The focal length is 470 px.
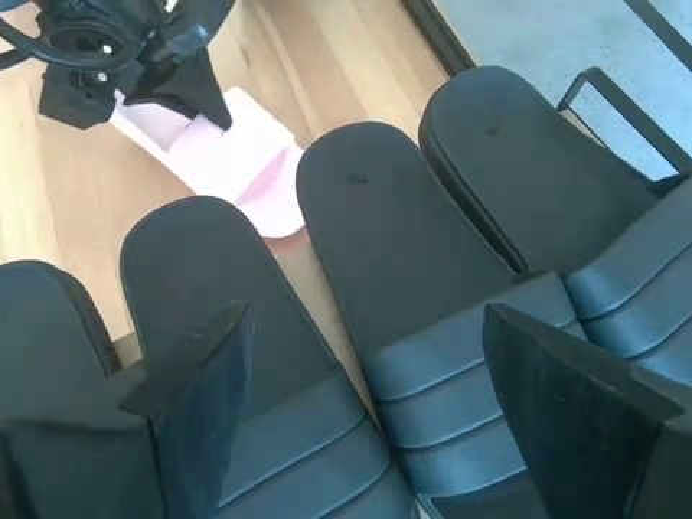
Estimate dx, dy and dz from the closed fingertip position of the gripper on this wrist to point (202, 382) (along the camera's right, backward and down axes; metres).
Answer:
(-0.030, 0.031, 0.003)

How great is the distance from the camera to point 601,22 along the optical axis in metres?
1.799

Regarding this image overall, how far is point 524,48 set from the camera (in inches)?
68.79

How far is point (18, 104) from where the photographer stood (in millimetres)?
486

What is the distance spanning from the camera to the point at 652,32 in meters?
1.778

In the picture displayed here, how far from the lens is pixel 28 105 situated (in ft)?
1.591

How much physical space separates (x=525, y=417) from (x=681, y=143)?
1.890m

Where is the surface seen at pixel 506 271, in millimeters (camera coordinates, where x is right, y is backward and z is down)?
(77, -226, 6)

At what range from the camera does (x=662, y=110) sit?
1635 millimetres

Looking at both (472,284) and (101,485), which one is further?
(472,284)

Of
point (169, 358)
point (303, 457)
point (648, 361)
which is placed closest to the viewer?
point (169, 358)

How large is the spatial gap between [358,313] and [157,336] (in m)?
0.096

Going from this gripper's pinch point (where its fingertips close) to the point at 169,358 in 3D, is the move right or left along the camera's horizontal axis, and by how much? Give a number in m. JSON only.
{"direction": "left", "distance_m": 0.035}

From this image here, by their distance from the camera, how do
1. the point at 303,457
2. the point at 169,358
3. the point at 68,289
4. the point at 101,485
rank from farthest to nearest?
the point at 68,289 → the point at 303,457 → the point at 169,358 → the point at 101,485

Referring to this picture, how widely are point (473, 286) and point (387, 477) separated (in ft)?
0.310

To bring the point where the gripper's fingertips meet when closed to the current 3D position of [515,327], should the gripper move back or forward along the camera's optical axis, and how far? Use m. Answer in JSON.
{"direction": "back", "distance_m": 0.018}

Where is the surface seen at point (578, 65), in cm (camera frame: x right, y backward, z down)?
(84.6, -171.2, -70.6)

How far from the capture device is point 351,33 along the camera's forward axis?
0.520 meters

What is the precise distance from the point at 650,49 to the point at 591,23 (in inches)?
9.09

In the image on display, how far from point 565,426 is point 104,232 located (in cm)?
44.2

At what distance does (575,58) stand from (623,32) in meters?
0.240

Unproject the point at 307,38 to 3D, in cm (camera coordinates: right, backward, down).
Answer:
(-4.4, -51.8, -24.9)

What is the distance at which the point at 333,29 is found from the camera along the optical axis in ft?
1.715

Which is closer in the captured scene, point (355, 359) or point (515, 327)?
point (515, 327)

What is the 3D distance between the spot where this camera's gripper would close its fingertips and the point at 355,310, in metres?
0.114

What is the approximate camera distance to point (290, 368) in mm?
207

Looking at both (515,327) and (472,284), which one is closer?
(515,327)
